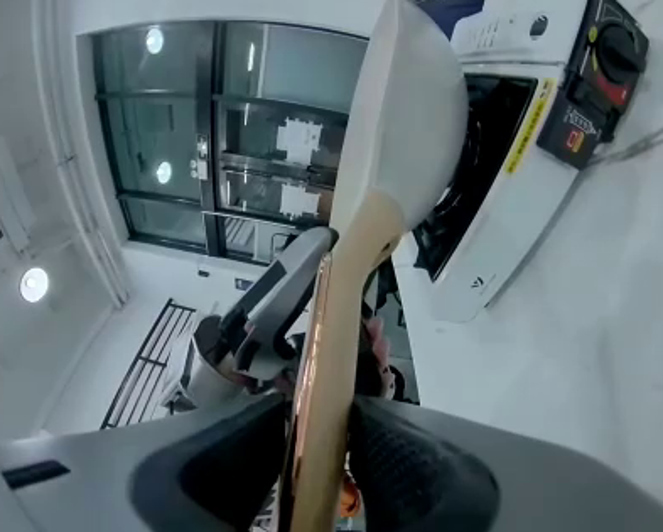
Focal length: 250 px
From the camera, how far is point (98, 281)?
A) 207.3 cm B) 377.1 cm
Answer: B) 377.1 cm
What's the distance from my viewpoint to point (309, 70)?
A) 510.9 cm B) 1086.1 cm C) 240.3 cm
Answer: C) 240.3 cm
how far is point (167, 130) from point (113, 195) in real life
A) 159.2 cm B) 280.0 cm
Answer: A) 159.2 cm
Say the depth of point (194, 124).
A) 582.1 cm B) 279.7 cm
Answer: B) 279.7 cm
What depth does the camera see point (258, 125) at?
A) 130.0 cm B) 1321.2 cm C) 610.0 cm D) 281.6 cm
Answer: D) 281.6 cm
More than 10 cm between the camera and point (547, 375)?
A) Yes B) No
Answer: A) Yes
